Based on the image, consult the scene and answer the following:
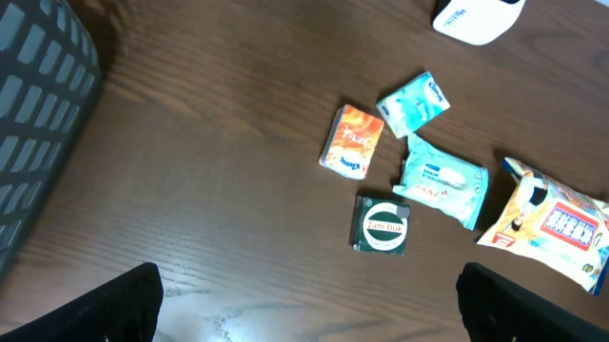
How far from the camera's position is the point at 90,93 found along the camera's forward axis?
0.30 m

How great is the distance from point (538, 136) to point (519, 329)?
19.11 inches

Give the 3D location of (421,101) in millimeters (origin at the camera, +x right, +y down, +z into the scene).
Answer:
(137, -85, 370)

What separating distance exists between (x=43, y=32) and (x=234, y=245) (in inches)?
9.65

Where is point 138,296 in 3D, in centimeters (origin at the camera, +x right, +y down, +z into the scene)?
(-4.8, 3.5, 8.7)

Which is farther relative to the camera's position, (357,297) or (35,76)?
(357,297)

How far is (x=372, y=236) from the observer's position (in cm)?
35.8

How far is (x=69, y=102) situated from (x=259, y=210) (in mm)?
204

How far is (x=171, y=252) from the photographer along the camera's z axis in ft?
1.09

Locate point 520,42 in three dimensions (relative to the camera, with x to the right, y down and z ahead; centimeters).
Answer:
(31.0, -18.8, 44.3)

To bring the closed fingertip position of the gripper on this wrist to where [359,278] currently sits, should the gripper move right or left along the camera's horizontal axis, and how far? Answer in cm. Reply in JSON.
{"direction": "right", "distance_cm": 6.5}

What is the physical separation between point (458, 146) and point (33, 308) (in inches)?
20.26

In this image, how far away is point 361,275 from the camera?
379 mm

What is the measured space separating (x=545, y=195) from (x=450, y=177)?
122 mm

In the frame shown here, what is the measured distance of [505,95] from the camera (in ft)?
1.42

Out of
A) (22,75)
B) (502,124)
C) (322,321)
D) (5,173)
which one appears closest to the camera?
(22,75)

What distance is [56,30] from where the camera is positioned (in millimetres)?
210

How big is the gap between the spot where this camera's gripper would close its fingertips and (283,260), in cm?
27.4

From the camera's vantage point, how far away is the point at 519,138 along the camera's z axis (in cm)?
43.7

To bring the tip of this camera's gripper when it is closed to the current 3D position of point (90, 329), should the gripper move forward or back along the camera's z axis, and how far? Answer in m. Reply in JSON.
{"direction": "back", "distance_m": 0.025}

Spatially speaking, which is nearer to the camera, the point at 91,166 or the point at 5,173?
the point at 5,173

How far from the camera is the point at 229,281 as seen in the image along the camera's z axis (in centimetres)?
34.5

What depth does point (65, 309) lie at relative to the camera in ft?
0.22

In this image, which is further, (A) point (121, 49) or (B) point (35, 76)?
(A) point (121, 49)

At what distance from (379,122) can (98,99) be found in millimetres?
305

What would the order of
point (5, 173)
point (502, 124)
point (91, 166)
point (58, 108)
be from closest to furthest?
point (5, 173) → point (58, 108) → point (91, 166) → point (502, 124)

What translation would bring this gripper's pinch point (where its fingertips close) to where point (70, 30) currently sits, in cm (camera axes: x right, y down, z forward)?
(-17.6, -14.0, 13.4)
